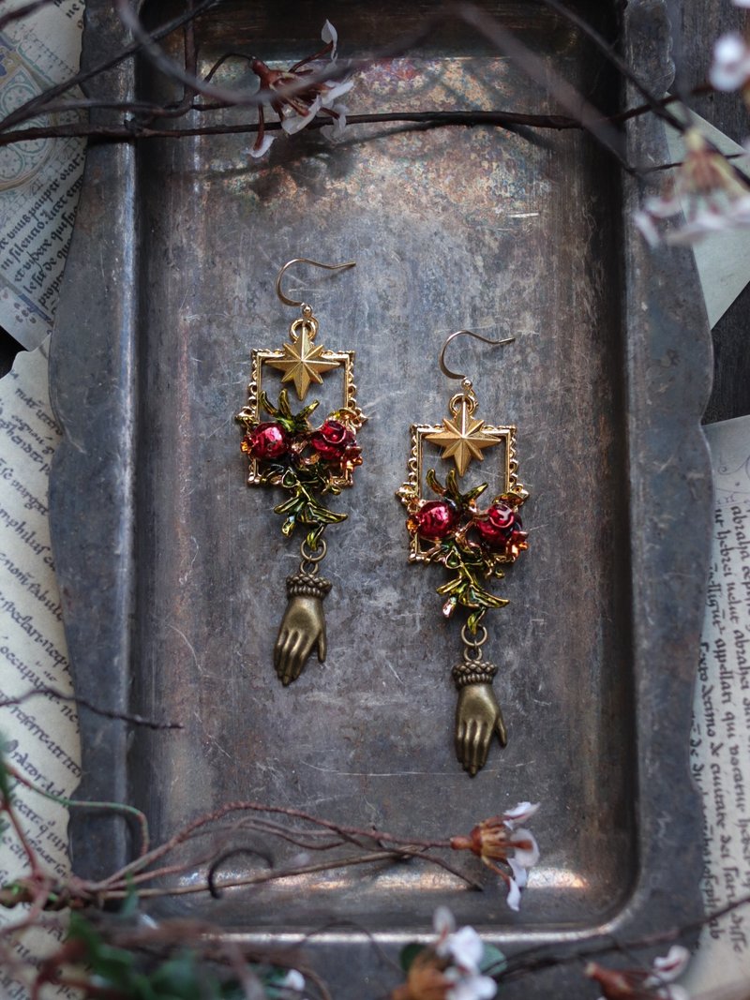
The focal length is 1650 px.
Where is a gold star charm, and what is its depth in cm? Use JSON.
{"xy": [463, 438], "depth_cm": 31.1}
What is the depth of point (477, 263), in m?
0.318
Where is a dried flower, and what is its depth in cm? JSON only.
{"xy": [302, 97], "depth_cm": 30.8}
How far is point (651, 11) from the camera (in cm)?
30.4
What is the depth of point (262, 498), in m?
0.314
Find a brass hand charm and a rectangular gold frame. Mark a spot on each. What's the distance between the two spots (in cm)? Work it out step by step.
Brass hand charm: at (301, 626), depth ≈ 30.6 cm
Rectangular gold frame: at (419, 469), depth ≈ 31.3 cm
Offset in the image plane ≈ 3.7 cm
Depth offset = 31.3 − 30.6 = 0.7 cm
Total distance = √(offset in the image plane² + depth offset²) = √(3.7² + 0.7²) = 3.8 cm
